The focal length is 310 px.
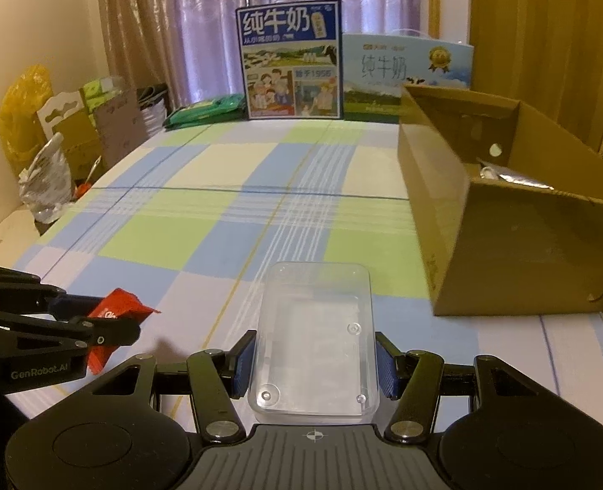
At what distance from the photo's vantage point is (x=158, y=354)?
0.238m

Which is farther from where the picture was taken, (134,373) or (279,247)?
(279,247)

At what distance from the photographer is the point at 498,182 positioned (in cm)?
16.9

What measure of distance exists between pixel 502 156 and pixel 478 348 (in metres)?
0.396

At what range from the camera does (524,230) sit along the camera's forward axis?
18.2 centimetres

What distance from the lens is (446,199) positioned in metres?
0.220

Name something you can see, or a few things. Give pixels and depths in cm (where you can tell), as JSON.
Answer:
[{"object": "clear plastic box", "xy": [315, 308]}, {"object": "open cardboard box", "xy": [526, 224], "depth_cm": 17.9}]

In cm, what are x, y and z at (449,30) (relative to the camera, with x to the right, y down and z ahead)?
(43.2, -65.1, 70.7)

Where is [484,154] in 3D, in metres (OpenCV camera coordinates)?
(0.311, -0.159, 0.461)

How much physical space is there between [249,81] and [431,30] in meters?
0.724

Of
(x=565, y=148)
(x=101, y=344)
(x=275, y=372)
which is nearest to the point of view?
(x=275, y=372)

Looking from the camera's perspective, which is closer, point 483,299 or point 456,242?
point 456,242

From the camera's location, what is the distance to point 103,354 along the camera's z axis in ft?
0.559

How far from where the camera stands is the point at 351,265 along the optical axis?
15.2cm

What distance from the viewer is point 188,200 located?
1.443 feet

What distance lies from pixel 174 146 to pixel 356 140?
38.3cm

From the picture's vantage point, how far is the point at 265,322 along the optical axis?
0.131 m

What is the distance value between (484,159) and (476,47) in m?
0.372
